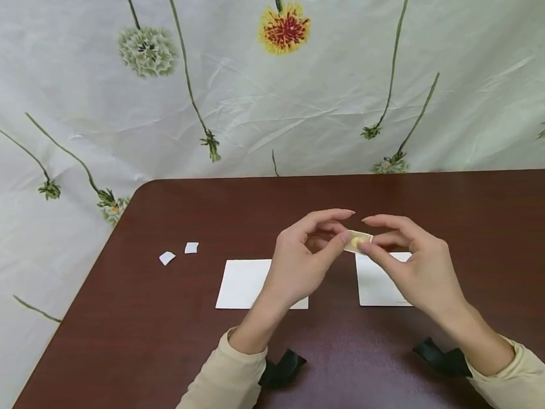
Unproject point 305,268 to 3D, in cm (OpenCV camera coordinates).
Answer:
(3.3, 7.1, 31.1)

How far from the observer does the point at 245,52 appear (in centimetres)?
45.9

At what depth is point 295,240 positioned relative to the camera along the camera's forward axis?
0.321m

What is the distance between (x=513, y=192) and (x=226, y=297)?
0.619 metres

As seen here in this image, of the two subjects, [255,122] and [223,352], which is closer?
[223,352]

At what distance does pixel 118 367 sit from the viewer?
0.463 metres

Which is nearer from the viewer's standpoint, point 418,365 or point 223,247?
point 418,365

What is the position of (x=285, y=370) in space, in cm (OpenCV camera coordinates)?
(1.5, 20.2, 34.8)

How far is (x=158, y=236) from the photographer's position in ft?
2.035

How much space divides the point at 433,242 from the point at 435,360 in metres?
0.158

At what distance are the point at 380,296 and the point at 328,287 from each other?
0.266 feet

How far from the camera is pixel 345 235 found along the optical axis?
13.32 inches

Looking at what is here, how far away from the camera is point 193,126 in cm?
59.2

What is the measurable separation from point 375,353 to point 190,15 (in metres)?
0.557

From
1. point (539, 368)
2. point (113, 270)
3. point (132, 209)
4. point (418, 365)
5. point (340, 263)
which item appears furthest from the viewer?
point (132, 209)

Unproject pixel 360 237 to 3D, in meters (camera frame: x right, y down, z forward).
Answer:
(0.099, 0.041, 0.343)

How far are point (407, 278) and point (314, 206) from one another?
0.393 meters

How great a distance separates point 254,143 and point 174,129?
0.482 feet

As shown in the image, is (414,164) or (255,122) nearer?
(255,122)

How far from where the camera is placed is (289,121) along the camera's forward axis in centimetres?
52.8

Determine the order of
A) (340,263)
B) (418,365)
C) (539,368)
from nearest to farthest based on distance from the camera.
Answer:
(539,368)
(418,365)
(340,263)

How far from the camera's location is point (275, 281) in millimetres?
313

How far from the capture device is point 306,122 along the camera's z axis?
52.6 centimetres
